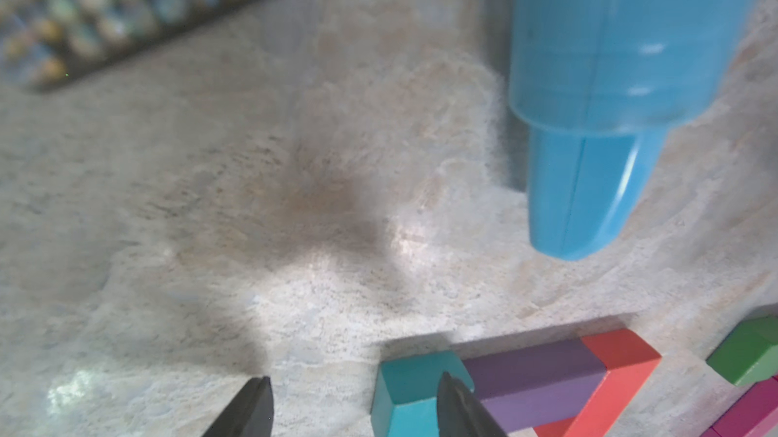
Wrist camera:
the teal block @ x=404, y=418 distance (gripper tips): 2.3 centimetres
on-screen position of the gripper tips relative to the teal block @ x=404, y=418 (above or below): above
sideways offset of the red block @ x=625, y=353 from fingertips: 10.8 centimetres to the right
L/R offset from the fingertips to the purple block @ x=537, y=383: 6.4 centimetres to the right
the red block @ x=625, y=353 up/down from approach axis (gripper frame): 2.2 centimetres down
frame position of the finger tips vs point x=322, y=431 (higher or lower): higher
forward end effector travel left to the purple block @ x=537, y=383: 1.5 centimetres
